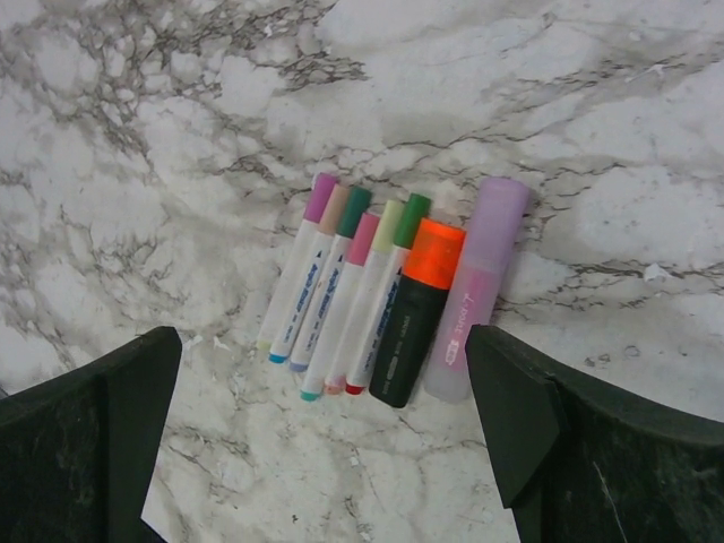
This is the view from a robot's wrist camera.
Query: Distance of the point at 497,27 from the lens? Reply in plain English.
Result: Depth: 10.2 inches.
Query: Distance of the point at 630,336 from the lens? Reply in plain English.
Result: Depth: 9.0 inches.
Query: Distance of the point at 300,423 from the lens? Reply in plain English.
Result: Depth: 12.6 inches.
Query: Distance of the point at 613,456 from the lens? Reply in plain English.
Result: Depth: 2.9 inches.
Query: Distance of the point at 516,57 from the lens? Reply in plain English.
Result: Depth: 10.0 inches.
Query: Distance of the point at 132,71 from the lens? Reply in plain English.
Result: Depth: 16.1 inches.
